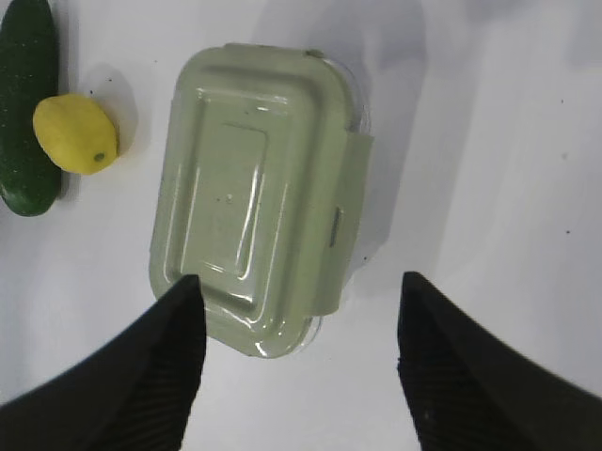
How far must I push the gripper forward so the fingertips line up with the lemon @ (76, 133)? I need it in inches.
Roughly 8.1 in.
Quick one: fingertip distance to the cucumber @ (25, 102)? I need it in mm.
322 mm away.
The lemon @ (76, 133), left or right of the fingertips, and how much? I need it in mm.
143 mm left to line up with the lemon @ (76, 133).
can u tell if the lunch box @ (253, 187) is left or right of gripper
For the lunch box @ (253, 187), it's left.
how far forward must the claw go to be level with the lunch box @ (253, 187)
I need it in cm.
The lunch box @ (253, 187): 9.5 cm.
